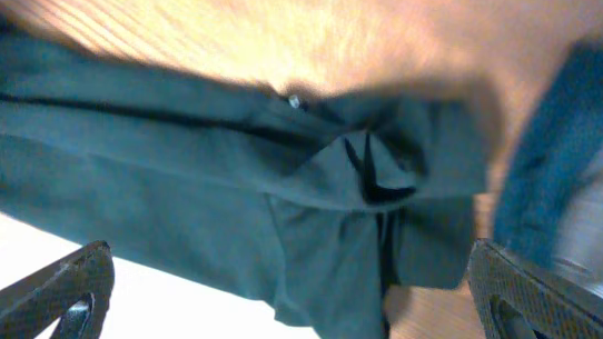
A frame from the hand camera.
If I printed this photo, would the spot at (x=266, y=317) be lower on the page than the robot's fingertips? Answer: Yes.
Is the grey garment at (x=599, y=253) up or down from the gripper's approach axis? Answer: Down.
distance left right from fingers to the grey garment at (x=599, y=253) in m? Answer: Right: 0.181 m.
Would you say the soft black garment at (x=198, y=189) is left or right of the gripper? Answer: Left.
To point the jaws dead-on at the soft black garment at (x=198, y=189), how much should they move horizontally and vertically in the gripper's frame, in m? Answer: Left: 0.086 m, down: 0.116 m.
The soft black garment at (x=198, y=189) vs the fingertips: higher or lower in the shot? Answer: Higher.
